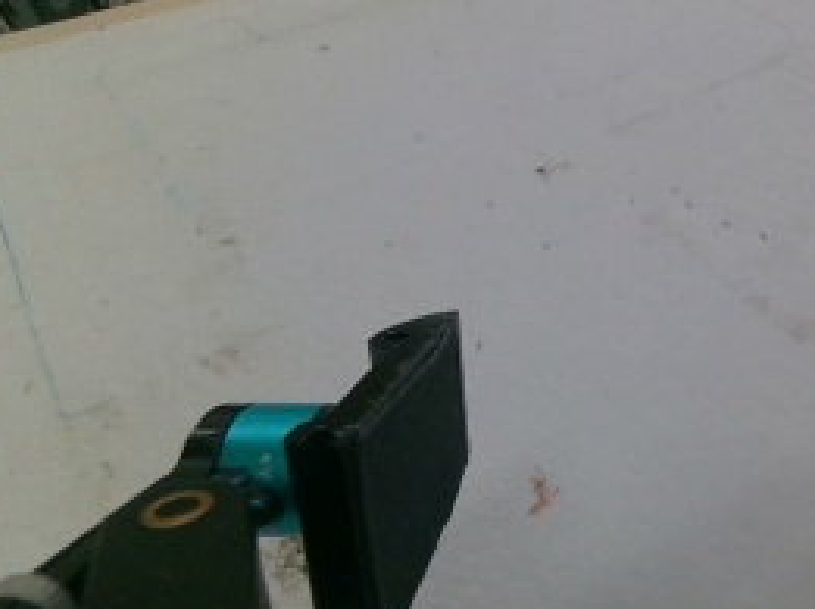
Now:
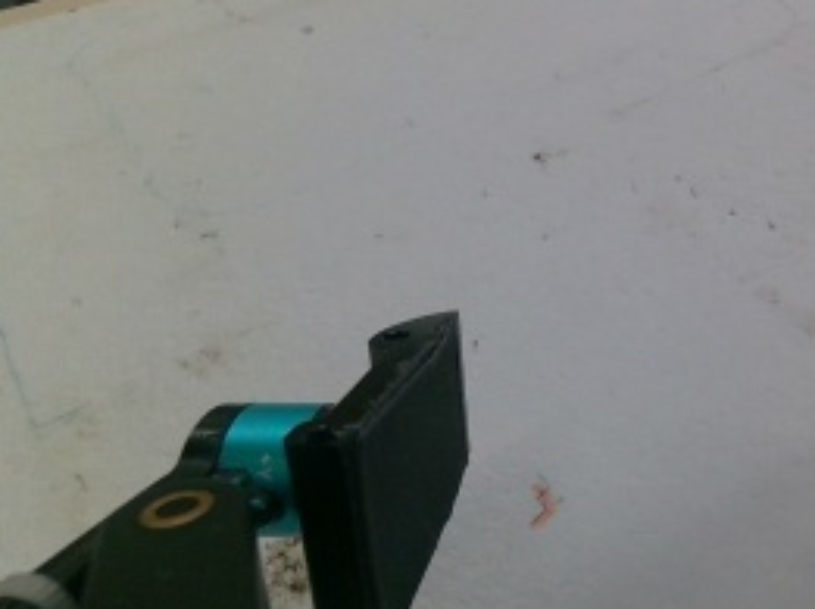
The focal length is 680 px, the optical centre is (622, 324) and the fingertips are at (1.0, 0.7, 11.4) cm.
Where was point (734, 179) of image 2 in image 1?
[728, 192]
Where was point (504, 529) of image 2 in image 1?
[502, 518]
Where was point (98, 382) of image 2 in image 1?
[124, 378]
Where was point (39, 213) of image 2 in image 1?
[68, 220]
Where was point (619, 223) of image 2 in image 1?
[618, 233]
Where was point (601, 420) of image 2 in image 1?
[596, 417]
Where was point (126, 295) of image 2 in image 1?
[150, 296]
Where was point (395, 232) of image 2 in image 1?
[404, 240]
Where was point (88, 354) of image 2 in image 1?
[115, 351]
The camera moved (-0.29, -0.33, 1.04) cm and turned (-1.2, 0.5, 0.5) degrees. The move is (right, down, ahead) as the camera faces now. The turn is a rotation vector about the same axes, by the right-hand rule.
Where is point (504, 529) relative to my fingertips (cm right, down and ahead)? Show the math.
Same point in image 1: (502, 518)
Lens distortion: small
Corrected for the turn = (502, 518) rotated by (1.2, -0.5, -0.5) degrees = (498, 504)
Parallax in y = 504 - 529 = -25 px
Pixels from centre = 504 - 324 = 180 px
Depth = (focal length * move down - pixels from centre * move ahead) / parallax = (680 * (-0.33) - 180 * 1.04) / (-25) = (-224.4 - 187.2) / (-25) = -411.6 / (-25) = 16.5 cm
Right of the camera = (x - centre x) * depth / focal length = (504 - 622) * 16.5 / 680 = -2.9 cm
Down from the camera = (y - centre y) * depth / focal length = (529 - 324) * 16.5 / 680 = 5.0 cm
From the fingertips = (right, down, depth) - fingertips = (-2.9, 5.0, 16.5) - (1.0, 0.7, 11.4) = (-3.9, 4.3, 5.1) cm
Between the fingers? no
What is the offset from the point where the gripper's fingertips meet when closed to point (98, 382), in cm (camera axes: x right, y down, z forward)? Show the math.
Same point in image 1: (124, 378)
Lens distortion: small
Corrected for the turn = (124, 378) rotated by (1.2, -0.5, -0.5) degrees = (116, 368)
Parallax in x = 116 - 98 = 18 px
Pixels from centre = 116 - 622 = -506 px
Depth = (focal length * move right - pixels from centre * move ahead) / parallax = (680 * (-0.29) - (-506) * 1.04) / 18 = (-197.2 - (-526.24)) / 18 = 329.04 / 18 = 18.3 cm
Right of the camera: about -14.3 cm
Down from the camera: about 1.6 cm
From the fingertips = (right, down, depth) - fingertips = (-14.3, 1.6, 18.3) - (1.0, 0.7, 11.4) = (-15.3, 0.9, 6.9) cm
Between the fingers? no
